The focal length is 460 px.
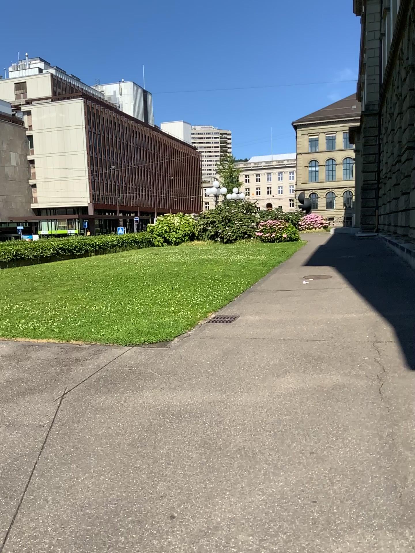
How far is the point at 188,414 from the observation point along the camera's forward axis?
3.47 meters

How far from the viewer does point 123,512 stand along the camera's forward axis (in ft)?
7.62

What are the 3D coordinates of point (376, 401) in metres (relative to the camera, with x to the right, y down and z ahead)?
(1.30, 1.01, 3.53)

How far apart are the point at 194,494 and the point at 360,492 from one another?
2.86ft

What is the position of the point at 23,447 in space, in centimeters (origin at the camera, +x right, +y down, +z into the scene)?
(-123, 119, 310)

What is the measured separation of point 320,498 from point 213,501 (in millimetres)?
545

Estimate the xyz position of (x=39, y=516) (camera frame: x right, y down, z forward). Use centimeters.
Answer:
(-85, 125, 233)

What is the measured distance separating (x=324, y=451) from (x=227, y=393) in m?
1.21

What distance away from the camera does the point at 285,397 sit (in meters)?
3.77

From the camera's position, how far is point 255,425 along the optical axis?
3258mm

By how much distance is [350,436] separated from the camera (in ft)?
9.90

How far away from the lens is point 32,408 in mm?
3629

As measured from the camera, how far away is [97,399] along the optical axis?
387cm

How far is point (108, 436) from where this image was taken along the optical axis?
3.19 metres

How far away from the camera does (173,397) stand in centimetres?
388
